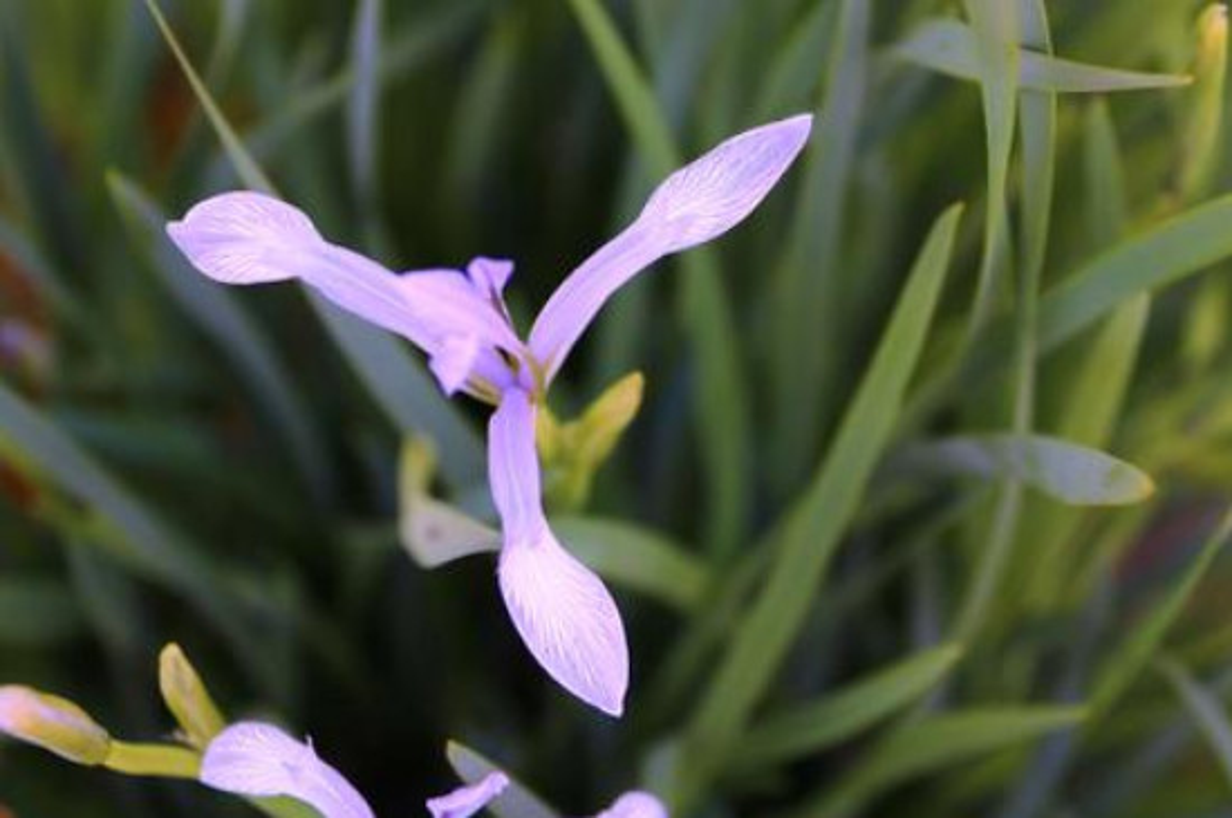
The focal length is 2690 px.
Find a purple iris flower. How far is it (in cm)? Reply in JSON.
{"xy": [509, 361], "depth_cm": 30.3}
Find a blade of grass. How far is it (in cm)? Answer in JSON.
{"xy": [816, 525], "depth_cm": 35.1}
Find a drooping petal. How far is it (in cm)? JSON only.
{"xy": [352, 281], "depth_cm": 29.0}
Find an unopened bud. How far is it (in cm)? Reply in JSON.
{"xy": [189, 698], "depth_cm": 31.0}
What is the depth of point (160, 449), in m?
0.426
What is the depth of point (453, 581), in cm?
44.5
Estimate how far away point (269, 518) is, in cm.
44.7
